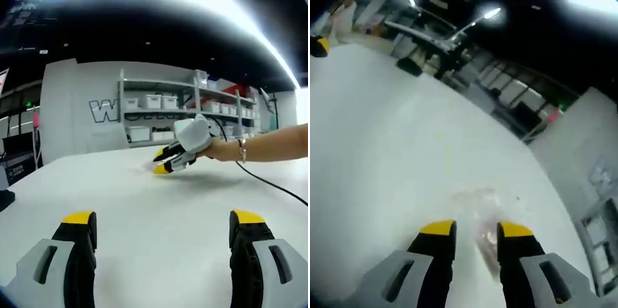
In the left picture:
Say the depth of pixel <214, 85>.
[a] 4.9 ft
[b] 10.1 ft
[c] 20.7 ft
[b]
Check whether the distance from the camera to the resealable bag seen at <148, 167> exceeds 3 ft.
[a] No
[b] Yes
[a]
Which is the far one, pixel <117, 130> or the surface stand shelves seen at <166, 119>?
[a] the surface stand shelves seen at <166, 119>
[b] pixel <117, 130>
[a]
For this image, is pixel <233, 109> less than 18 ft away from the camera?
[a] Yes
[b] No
[a]
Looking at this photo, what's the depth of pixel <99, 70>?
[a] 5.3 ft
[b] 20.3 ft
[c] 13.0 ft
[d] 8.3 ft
[d]
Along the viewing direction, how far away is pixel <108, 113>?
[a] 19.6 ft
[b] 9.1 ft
[b]
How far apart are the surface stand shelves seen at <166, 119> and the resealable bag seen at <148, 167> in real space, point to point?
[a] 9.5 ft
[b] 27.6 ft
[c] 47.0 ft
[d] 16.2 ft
[a]
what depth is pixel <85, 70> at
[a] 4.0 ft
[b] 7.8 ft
[b]
